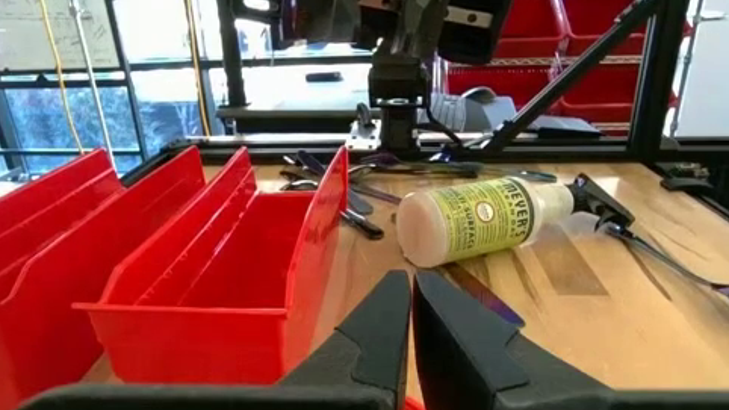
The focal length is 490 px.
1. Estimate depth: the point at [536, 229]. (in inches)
It's roughly 18.9 in from the lens.
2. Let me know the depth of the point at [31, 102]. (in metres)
3.442 m, roughly.
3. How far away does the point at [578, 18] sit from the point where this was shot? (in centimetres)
That's 246.2 cm.
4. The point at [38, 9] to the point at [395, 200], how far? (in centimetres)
364.1 cm or so.
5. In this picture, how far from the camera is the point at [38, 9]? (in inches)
Estimated at 126.8 in.
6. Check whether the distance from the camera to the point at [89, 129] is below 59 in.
no
